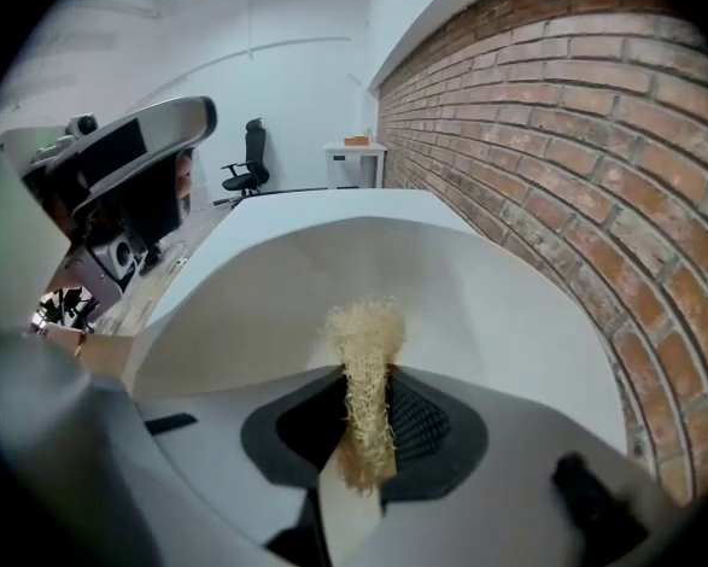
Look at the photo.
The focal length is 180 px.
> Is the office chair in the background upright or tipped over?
Upright
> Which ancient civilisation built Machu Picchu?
The Inca
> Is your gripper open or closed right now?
It is closed around a pale, stringy, fibrous item.
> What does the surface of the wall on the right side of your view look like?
It is made of reddish brick laid in rows with visible mortar lines.
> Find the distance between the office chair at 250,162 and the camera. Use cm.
about 188.0 cm
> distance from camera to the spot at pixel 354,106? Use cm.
about 175.3 cm
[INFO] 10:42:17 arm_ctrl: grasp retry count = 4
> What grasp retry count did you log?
4 retries
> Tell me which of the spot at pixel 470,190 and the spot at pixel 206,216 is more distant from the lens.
the spot at pixel 206,216
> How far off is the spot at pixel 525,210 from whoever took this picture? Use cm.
about 29.3 cm
